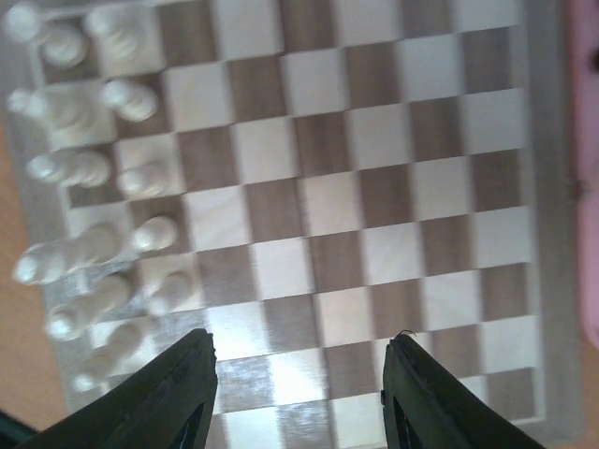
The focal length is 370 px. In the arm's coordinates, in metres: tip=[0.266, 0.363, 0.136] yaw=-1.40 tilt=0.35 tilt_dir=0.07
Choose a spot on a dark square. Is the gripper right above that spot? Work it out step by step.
Dark square: at (256, 84)
Going straight down, the gripper lands at: (298, 269)
Error right in the picture ≈ -0.022 m
Error up in the picture ≈ 0.093 m
Picture right, in the arm's axes = (cos(yaw), sin(yaw)) = (cos(-1.40), sin(-1.40)) = (0.170, -0.985)
Picture up, in the arm's axes = (-sin(yaw), cos(yaw)) = (0.985, 0.170)
Move = error right * picture right + error up * picture up = -0.022 * (0.170, -0.985) + 0.093 * (0.985, 0.170) = (0.088, 0.037) m
Goal = tip + move = (0.266, 0.363) + (0.088, 0.037) = (0.354, 0.400) m
Length of the move = sqrt(0.088^2 + 0.037^2) = 0.095 m
Lined up (within 0.02 m)? 0.095 >= 0.02, so no
